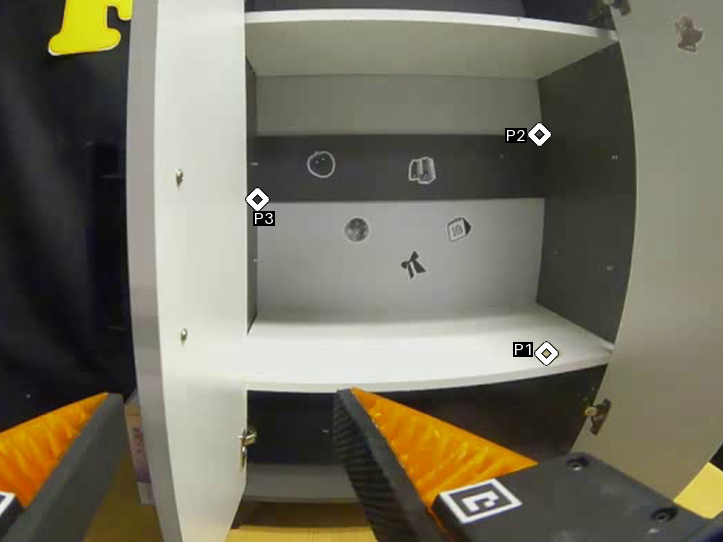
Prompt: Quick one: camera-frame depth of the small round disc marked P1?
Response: Maybe 56.2 cm.

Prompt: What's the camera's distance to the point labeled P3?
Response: It's about 67.8 cm away.

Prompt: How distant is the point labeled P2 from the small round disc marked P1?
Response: Straight line: 42.2 cm.

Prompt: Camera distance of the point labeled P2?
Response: The camera is 72.3 cm from the point labeled P2.

